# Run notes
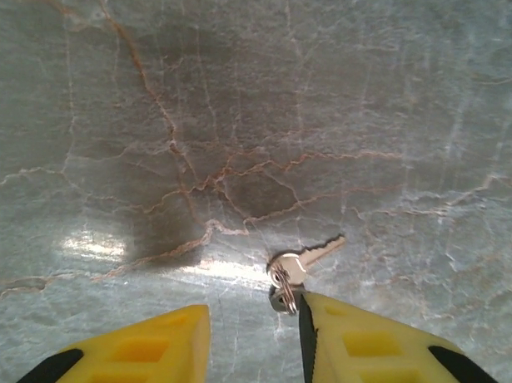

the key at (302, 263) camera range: 0.119m
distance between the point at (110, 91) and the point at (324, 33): 0.061m
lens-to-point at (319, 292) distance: 0.126m
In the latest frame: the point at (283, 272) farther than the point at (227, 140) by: 0.021m
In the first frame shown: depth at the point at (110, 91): 0.086m
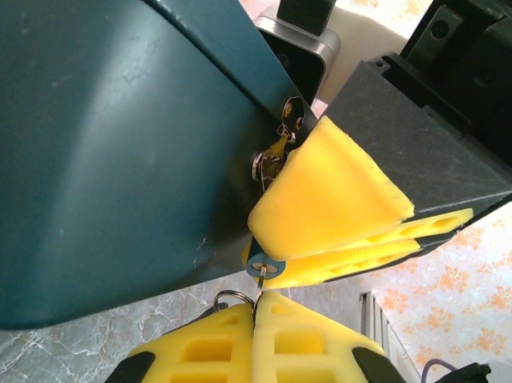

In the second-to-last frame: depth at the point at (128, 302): 0.109m
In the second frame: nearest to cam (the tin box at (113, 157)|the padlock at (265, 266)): The tin box
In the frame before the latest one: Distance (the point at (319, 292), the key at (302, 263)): 0.016m
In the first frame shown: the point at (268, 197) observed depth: 0.107m
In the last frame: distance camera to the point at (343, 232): 0.082m
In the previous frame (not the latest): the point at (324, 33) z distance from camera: 0.093m
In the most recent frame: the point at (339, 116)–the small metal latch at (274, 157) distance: 0.022m
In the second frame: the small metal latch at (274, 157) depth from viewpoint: 0.101m
